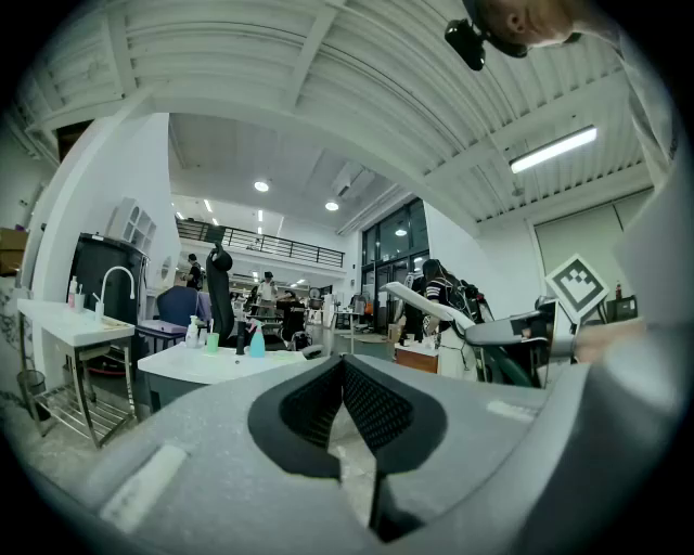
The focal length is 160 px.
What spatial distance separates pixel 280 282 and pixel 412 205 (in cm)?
578.5

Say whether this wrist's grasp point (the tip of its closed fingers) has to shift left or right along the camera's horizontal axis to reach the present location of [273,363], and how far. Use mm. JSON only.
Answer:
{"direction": "left", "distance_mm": 344}

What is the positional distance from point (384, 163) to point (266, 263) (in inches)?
216.78

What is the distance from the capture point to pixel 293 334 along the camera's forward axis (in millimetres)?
2450

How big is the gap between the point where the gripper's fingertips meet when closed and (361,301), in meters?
6.071

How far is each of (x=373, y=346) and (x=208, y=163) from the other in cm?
754.9

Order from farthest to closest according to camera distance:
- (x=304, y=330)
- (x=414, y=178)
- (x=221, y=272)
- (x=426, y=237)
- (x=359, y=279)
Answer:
(x=359, y=279) → (x=426, y=237) → (x=304, y=330) → (x=414, y=178) → (x=221, y=272)

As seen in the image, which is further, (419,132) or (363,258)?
(363,258)

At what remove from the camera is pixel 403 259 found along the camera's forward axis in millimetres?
4937

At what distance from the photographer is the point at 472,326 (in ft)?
0.589

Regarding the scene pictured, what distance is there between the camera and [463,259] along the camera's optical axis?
3111 mm

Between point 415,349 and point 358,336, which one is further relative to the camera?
point 358,336

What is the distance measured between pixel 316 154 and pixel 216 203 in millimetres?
4298

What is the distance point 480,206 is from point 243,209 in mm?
7420

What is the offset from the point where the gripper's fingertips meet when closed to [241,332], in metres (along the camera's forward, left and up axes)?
(0.623, 0.527, -0.238)

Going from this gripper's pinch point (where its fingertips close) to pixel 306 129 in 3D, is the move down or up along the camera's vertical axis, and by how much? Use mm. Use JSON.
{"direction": "up", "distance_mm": 1415}

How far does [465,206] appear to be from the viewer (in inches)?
93.94

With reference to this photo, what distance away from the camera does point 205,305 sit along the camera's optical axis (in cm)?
132.9

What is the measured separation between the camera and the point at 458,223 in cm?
256.3

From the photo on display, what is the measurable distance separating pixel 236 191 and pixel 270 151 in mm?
2359

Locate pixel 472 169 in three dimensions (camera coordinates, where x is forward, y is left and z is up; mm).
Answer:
(1619, -1721, 1412)

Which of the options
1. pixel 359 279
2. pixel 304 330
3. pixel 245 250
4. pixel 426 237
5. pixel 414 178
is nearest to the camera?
pixel 414 178

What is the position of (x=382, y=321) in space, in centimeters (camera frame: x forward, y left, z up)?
(515.4, -127.5, -151.2)

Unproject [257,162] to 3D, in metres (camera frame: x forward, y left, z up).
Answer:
(4.326, 2.769, 3.676)

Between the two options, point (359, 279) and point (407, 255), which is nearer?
point (407, 255)

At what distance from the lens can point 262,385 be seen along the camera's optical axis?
63mm

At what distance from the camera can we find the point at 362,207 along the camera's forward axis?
6.088 meters
